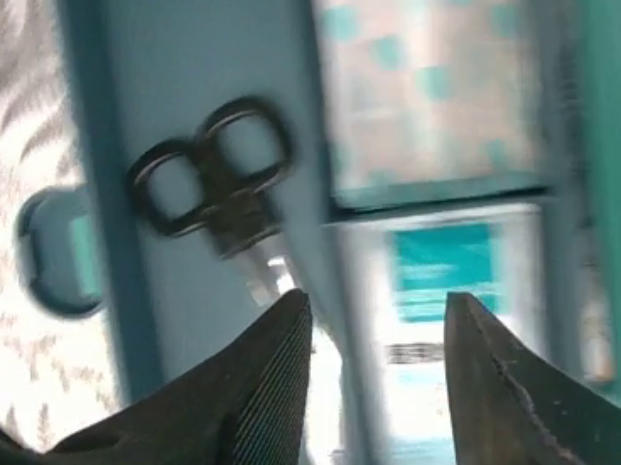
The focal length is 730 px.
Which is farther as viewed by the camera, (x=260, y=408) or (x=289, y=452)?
(x=289, y=452)

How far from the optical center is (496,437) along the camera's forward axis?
0.281ft

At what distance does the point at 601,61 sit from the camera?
0.868 ft

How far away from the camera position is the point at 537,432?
0.244 ft

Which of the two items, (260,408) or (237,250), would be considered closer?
(260,408)

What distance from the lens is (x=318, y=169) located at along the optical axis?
0.829ft

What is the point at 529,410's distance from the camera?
0.271ft

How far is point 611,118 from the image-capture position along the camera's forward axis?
258 millimetres

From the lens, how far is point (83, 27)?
0.828 ft

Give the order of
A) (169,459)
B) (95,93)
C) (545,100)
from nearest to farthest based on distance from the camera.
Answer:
(169,459) → (545,100) → (95,93)

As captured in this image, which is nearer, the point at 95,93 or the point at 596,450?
the point at 596,450

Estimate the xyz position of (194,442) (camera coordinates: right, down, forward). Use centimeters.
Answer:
(-1.1, 2.1, 7.5)

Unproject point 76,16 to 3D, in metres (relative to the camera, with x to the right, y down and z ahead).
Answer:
(-0.078, -0.073, 0.251)

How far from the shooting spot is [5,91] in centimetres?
39.3

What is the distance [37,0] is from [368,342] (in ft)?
0.848

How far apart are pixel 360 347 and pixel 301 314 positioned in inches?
4.91

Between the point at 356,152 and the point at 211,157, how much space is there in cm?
5.2

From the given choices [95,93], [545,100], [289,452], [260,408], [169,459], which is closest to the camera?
[169,459]

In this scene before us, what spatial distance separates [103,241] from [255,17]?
0.305 feet

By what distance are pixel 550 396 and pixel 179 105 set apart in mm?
202

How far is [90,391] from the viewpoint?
0.406 metres

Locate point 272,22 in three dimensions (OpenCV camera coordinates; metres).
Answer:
(-0.013, -0.072, 0.251)
